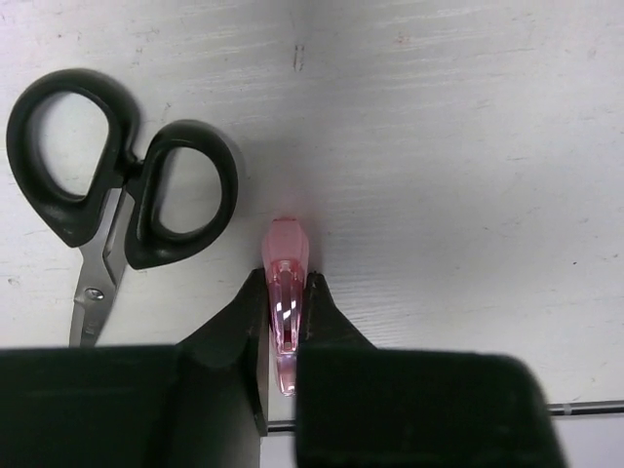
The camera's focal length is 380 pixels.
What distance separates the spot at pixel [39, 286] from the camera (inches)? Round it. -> Around 6 inches.
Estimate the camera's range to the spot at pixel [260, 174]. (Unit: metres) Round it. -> That's 0.12 metres.
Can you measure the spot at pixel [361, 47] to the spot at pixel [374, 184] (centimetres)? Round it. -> About 4 centimetres apart.
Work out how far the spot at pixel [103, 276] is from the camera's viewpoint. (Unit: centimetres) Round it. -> Roughly 15 centimetres from the viewpoint.
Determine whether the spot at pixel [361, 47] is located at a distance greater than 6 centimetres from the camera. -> Yep.
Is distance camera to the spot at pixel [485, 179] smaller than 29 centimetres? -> Yep.
